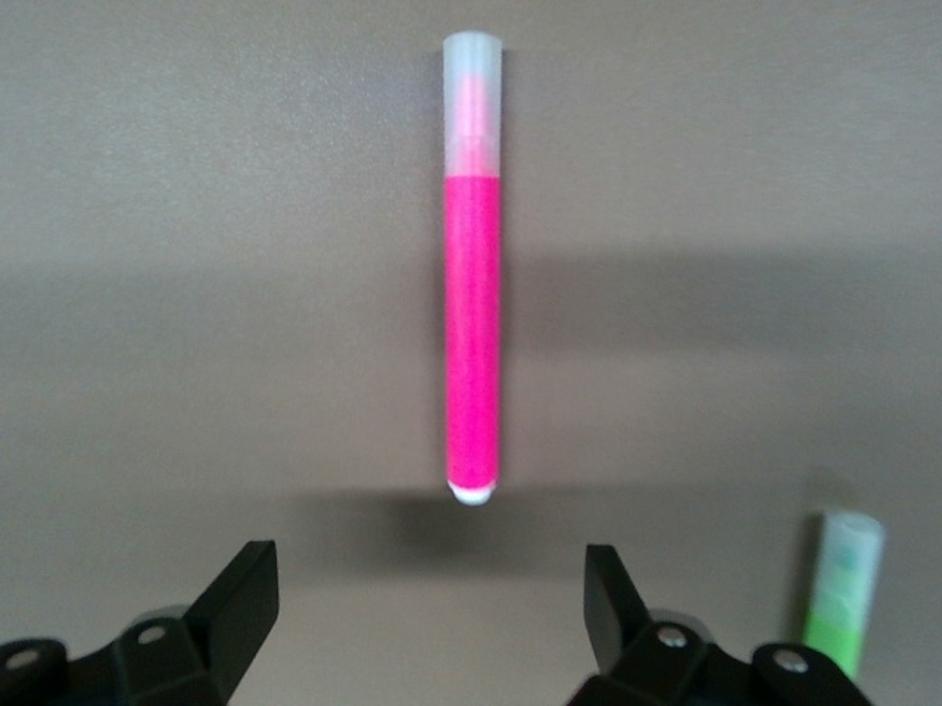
<question>Does the width of the magenta pen at pixel (473, 52) exceed 1 inch?</question>
<answer>no</answer>
<question>How far does the magenta pen at pixel (473, 52) lie from the point of view of this shot?</question>
<answer>5.8 inches</answer>
<question>How big is the magenta pen at pixel (473, 52) along its longest side?</question>
<answer>5.3 inches</answer>
<question>Quick check: how far is the green pen at pixel (851, 543) from the magenta pen at pixel (473, 52)?</question>
<answer>7.4 inches</answer>
<question>Need depth of the green pen at pixel (851, 543) from the camera.</question>
<answer>7.1 inches</answer>
